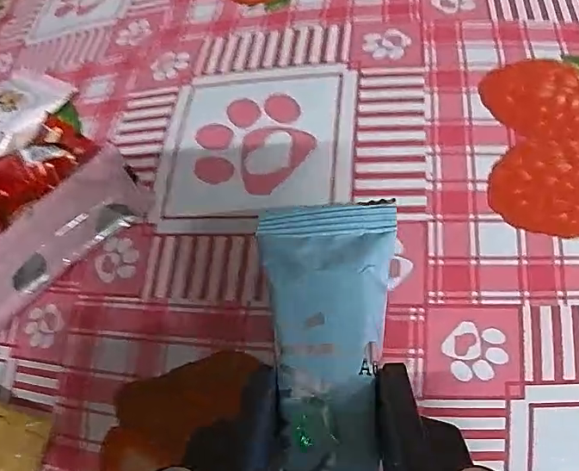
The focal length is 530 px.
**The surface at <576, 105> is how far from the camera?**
6.7 in

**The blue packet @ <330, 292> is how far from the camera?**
5.0 in

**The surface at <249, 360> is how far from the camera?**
6.4 in

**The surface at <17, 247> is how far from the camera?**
7.4 in

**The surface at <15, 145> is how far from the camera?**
8.4 in

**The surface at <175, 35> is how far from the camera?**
9.4 in

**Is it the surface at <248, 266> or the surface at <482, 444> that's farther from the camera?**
the surface at <248, 266>

